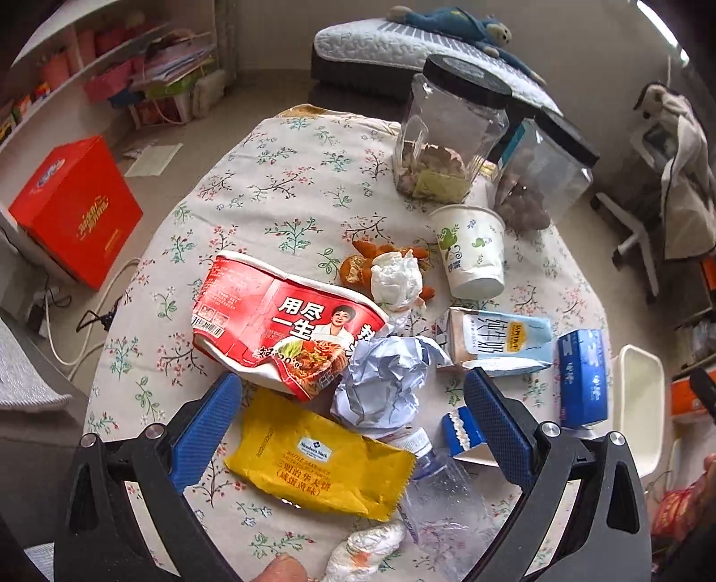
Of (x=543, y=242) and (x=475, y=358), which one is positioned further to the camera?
(x=543, y=242)

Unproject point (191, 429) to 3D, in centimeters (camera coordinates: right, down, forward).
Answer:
(-5.1, 4.2, 6.9)

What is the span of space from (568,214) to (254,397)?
3.772 feet

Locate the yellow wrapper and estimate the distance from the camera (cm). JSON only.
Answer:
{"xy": [320, 461], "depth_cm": 16.2}

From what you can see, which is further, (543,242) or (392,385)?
(543,242)

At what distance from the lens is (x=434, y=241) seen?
0.285m

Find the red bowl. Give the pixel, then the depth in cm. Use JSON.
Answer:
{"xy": [278, 327], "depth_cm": 18.7}

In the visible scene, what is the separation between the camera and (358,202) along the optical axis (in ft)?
0.977

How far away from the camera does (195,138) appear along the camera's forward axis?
73.0cm

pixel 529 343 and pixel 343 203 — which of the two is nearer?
pixel 529 343

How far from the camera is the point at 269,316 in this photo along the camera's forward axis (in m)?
0.191

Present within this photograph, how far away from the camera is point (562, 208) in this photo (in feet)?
0.867

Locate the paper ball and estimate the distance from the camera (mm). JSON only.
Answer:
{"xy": [380, 381], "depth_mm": 155}

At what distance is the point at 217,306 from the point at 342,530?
0.656ft

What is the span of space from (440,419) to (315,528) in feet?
0.461

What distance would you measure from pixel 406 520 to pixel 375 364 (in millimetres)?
134

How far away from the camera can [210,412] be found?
0.083m

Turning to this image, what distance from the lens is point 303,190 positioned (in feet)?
0.981

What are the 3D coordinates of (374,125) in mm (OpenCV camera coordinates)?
(32, -252, 352)

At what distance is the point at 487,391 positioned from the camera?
0.302 feet
